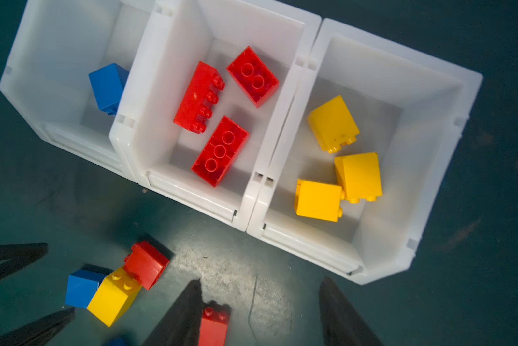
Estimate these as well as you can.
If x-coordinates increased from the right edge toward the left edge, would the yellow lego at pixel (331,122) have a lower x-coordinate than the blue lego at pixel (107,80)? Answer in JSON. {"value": "yes"}
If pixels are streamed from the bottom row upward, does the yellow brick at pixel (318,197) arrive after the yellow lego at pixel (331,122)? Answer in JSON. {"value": "no"}
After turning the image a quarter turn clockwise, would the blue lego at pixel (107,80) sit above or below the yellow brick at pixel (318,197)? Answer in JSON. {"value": "above"}
